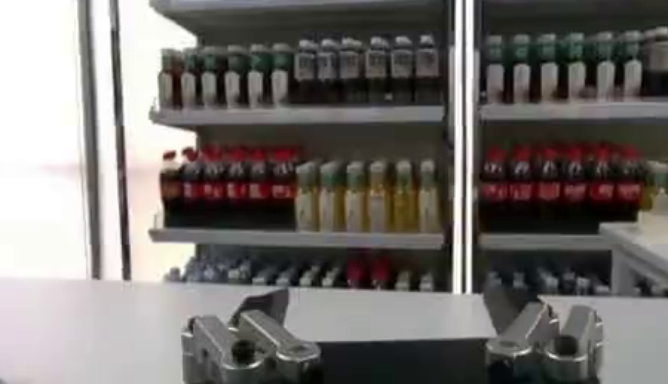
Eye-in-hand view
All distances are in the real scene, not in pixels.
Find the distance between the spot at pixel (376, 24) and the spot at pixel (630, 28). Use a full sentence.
Between the spot at pixel (376, 24) and the spot at pixel (630, 28), the distance is 2.6 ft.

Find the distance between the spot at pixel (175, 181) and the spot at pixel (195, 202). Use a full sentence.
Between the spot at pixel (175, 181) and the spot at pixel (195, 202), the distance is 0.3 ft.

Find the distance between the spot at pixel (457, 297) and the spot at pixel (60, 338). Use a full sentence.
Between the spot at pixel (457, 297) and the spot at pixel (60, 338), the distance is 1.5 ft.

